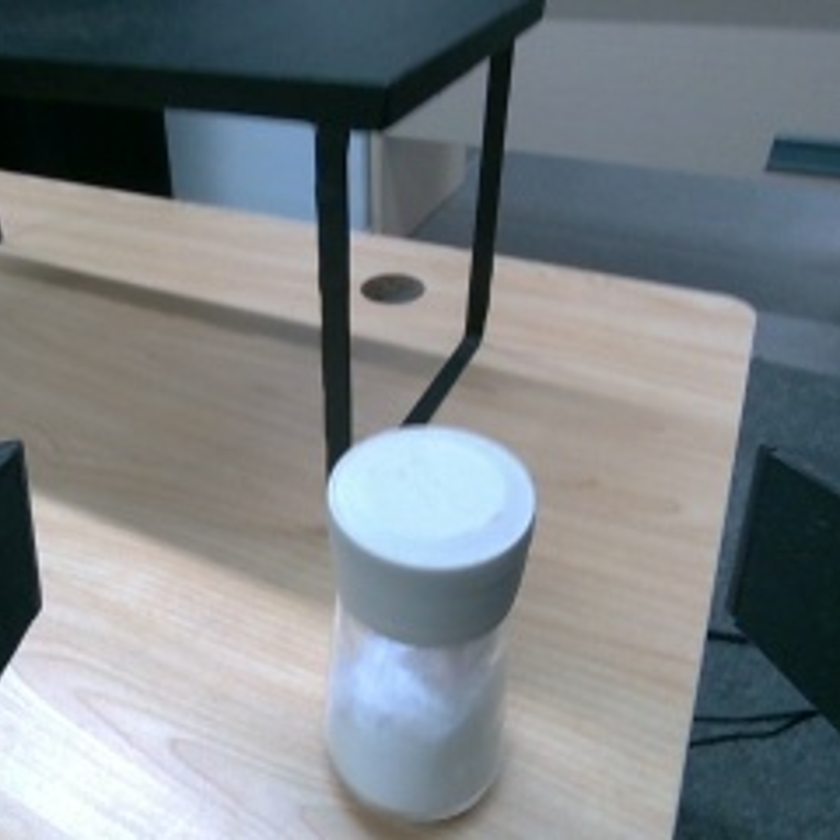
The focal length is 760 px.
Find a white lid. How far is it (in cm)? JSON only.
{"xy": [432, 498], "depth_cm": 19.7}
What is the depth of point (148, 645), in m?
0.321
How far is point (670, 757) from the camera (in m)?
0.270
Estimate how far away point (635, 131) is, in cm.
140.1
